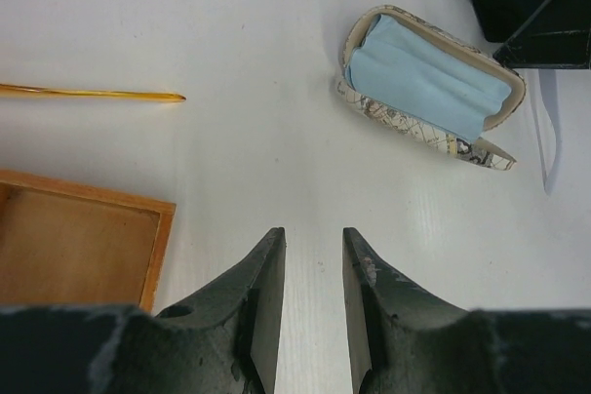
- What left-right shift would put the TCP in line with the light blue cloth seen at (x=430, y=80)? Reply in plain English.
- 9.1 cm right, roughly.
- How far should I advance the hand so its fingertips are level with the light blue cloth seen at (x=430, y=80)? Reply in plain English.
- About 16.9 cm, forward only.
